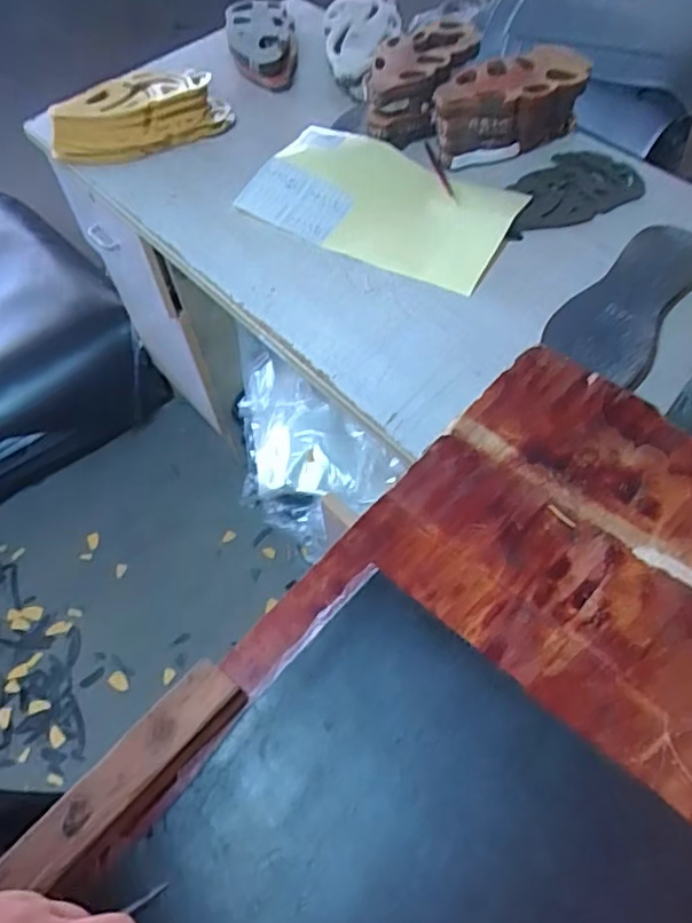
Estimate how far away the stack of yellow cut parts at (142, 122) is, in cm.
98.6
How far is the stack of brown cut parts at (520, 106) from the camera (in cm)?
88.7
